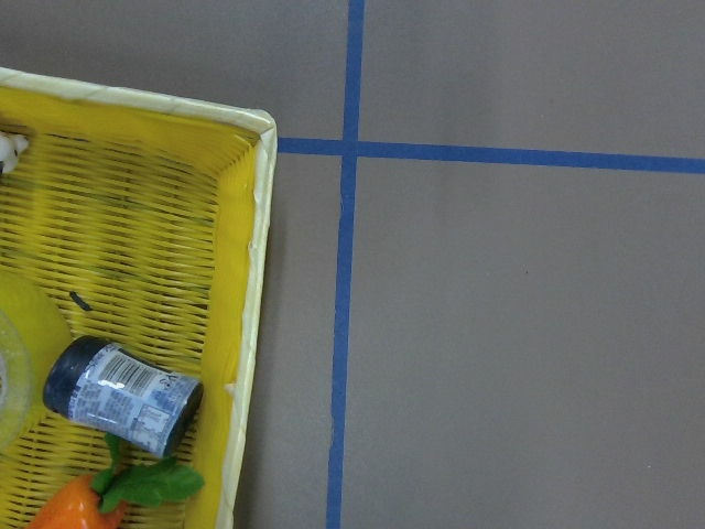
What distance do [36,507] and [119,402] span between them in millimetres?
122

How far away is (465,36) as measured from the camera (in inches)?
13.18

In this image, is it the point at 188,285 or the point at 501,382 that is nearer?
the point at 188,285

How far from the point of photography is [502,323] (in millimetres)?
348

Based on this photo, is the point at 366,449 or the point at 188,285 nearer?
the point at 188,285

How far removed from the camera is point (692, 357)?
35.5 centimetres

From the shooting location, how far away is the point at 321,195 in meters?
0.34

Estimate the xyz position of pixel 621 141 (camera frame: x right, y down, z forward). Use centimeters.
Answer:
(18.3, -8.2, 34.4)

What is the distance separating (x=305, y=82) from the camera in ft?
1.09

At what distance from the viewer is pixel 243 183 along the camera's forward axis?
27.5 centimetres

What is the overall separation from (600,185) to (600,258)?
5.0 cm

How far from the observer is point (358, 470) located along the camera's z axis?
1.148 feet

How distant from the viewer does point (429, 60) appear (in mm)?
335

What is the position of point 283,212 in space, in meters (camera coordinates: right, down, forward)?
(-0.046, -0.033, 0.335)

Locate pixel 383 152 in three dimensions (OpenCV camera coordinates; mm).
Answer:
(21, -73, 337)

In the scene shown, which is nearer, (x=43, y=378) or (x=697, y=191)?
(x=43, y=378)

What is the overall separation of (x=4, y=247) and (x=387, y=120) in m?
0.26

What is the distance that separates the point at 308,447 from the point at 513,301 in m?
0.17

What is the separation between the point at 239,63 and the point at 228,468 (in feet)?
0.81

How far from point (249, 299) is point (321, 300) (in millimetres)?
80

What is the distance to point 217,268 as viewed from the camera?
1.033 feet
